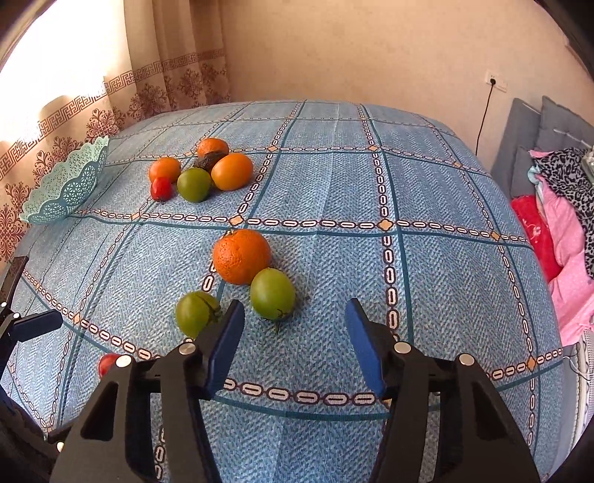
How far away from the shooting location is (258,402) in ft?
0.347

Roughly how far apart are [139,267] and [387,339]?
197 mm

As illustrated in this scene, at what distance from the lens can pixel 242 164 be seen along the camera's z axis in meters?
0.213

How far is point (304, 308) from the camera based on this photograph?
0.141 m

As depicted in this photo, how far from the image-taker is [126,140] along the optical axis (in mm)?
375

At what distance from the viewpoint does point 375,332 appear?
0.289 feet

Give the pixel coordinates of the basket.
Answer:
(71, 186)

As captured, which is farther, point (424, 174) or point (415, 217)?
point (424, 174)

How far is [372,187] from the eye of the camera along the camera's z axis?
8.45 inches

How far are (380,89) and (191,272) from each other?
1.275 metres

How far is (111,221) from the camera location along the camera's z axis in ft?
0.690

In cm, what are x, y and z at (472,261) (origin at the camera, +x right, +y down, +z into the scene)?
(14.6, 1.4, 14.7)

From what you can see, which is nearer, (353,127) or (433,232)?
(433,232)

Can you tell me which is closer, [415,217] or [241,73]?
[415,217]

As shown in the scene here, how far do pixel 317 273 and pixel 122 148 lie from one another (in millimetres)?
476

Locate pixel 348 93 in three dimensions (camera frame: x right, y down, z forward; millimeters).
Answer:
(284, -813, 1010)

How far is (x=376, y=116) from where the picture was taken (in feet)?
1.167

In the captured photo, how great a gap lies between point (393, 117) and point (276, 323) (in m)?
0.421

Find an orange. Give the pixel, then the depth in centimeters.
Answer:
[241,255], 13.6 centimeters
